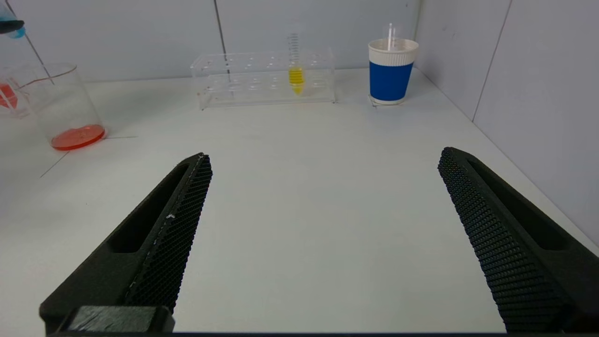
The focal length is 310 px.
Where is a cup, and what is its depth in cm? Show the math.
Location: (391, 62)
Edge pixels: (393, 40), (393, 104)
Apparent size = 104 - 40 = 64 px
Real size ~ 10.4 cm
Depth = focal length * real size / apparent size = 310 * 10.4 / 64 = 50.4 cm
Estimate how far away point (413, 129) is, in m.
0.444
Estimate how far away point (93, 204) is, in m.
0.342
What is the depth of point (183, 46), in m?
0.638
